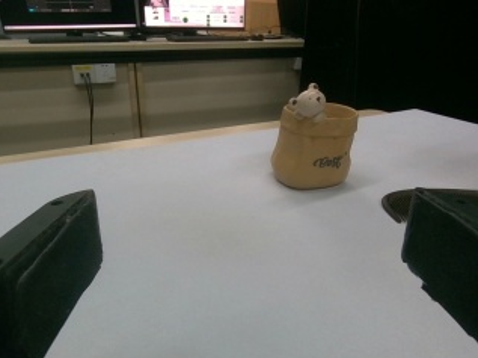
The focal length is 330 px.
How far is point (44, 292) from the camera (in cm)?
6.5
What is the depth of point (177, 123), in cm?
162.5
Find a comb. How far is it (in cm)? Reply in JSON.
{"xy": [400, 203], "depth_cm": 32.2}
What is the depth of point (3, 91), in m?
1.270
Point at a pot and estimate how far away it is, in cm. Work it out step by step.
Location: (314, 148)
Edges: (304, 189), (325, 98)
Apparent size = √((325 - 304)² + (189 - 98)²) = 93 px
Real size ≈ 9.4 cm
Distance from the camera = focal length · real size / apparent size = 330 · 9.4 / 93 = 33.4 cm
